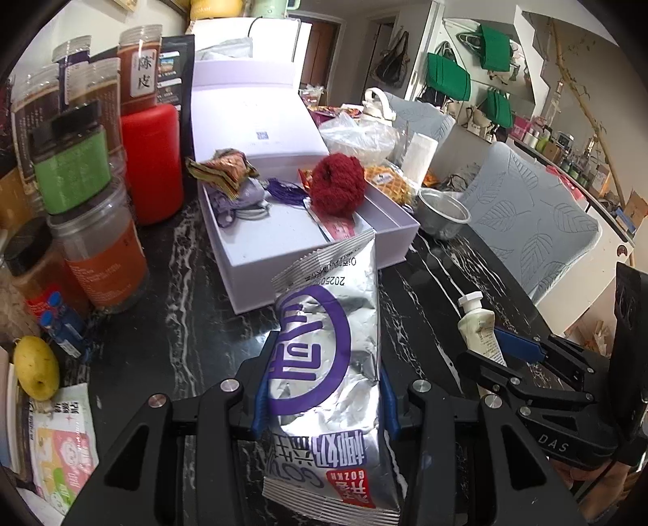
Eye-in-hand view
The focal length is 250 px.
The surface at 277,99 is 13cm above the tabletop.
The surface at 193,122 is 10cm above the tabletop.
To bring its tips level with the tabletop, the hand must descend 8cm.
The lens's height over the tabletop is 19cm.
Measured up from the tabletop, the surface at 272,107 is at 11cm.
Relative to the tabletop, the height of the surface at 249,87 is 15cm.
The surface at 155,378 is 0cm above the tabletop.
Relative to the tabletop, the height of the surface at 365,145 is 8cm.
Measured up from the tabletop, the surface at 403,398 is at 12cm.
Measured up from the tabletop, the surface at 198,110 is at 12cm.
